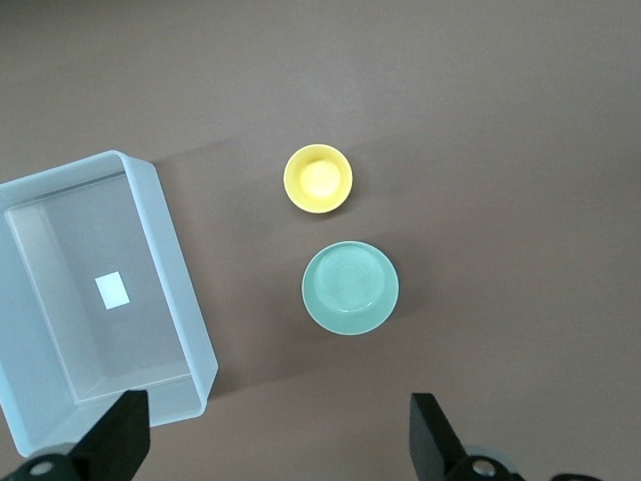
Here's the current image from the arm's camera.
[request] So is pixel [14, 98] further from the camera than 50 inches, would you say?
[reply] no
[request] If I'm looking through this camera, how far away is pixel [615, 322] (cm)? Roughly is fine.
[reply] Depth: 60 centimeters.
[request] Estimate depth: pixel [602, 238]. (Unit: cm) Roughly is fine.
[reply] Roughly 58 centimeters.
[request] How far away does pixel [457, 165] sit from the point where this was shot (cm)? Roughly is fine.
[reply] It's roughly 57 centimeters from the lens.
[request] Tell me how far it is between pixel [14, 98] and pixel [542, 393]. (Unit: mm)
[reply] About 813 millimeters, straight-line.
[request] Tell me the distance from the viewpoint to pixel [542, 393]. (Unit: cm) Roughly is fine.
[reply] Estimated at 61 centimeters.
